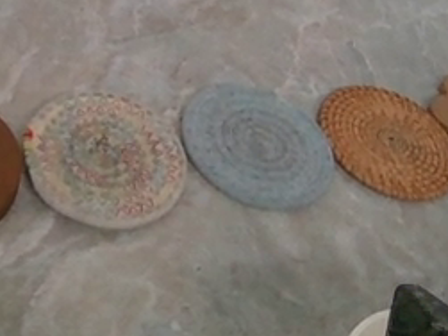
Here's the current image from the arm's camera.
Query: Between the orange wicker coaster at (391, 145) and the image centre, which has the smaller pixel x-coordinate, the object or the centre? Format: JSON
Result: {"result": "the centre"}
Query: Measuring x from the photo's centre, increasing to the right, is the orange wicker coaster at (391, 145)'s horizontal error positive or negative? Format: JSON
Result: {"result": "positive"}
